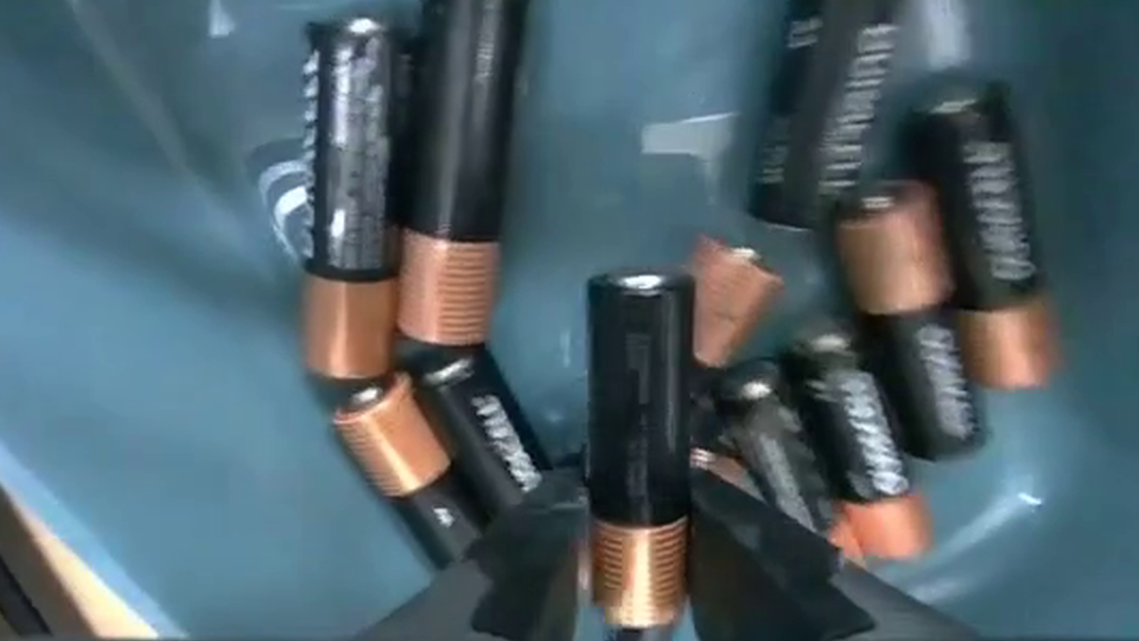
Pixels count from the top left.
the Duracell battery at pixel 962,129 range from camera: 0.098m
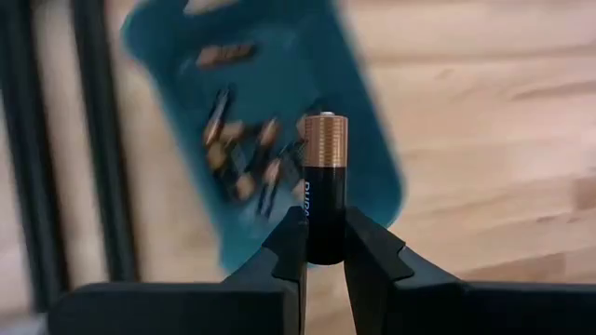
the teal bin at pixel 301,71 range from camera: 0.282m
